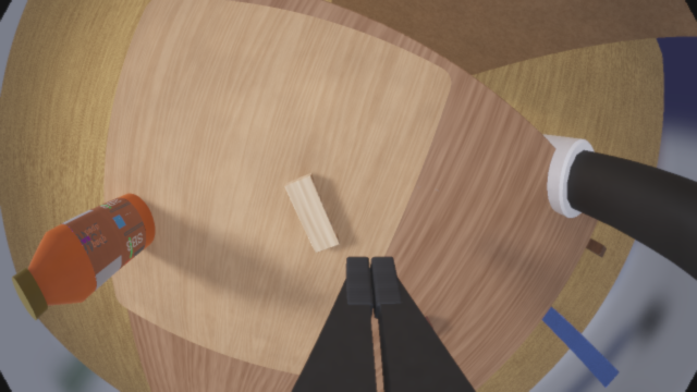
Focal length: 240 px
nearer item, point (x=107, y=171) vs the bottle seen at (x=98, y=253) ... The bottle seen at (x=98, y=253).
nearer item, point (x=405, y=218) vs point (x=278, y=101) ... Point (x=278, y=101).
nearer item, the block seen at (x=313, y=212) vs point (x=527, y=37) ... The block seen at (x=313, y=212).
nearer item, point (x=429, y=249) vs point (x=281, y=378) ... Point (x=429, y=249).
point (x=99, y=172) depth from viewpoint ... 37.1 in.
